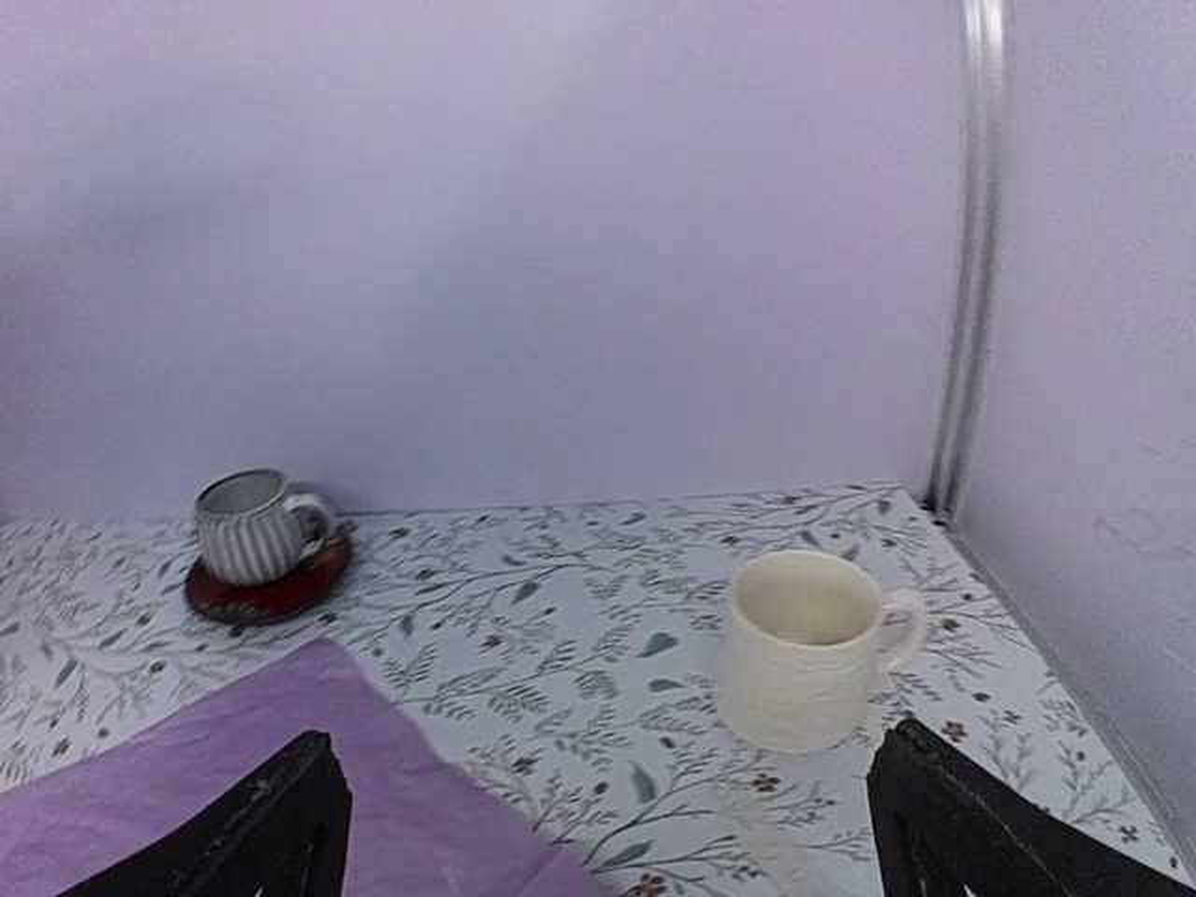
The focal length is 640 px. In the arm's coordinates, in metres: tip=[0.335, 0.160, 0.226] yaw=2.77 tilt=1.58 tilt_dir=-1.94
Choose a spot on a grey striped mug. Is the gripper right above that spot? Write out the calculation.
Grey striped mug: at (258, 527)
Going straight down, the gripper lands: below the image
Offset right in the image ≈ -0.281 m
Offset up in the image ≈ 0.317 m
Image right, in the arm's axes = (cos(yaw), sin(yaw)) = (cos(2.77), sin(2.77)) = (-0.932, 0.363)
Image up, in the arm's axes = (-sin(yaw), cos(yaw)) = (-0.363, -0.932)
Move = offset right · image right + offset up · image up = -0.281 · (-0.932, 0.363) + 0.317 · (-0.363, -0.932) = (0.147, -0.397) m
Target = tip + move = (0.335, 0.160) + (0.147, -0.397) = (0.482, -0.237) m
Length of the move = √(0.147² + (-0.397)²) = 0.423 m
Lined up (within 0.02 m)? 0.423 ≥ 0.02, so no
